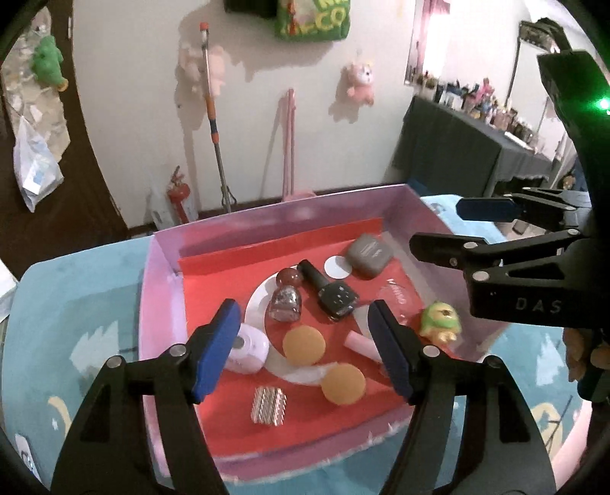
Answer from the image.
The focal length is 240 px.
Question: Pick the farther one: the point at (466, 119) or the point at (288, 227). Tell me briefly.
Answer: The point at (466, 119), it's more distant.

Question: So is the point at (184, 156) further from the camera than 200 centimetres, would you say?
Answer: No

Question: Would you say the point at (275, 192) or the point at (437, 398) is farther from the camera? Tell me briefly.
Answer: The point at (275, 192) lies farther out.

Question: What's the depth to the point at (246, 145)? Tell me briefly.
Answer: Roughly 110.7 centimetres.

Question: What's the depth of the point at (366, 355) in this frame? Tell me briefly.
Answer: That's 19.2 centimetres.

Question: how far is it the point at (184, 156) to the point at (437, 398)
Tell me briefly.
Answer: That's roughly 127.0 centimetres.

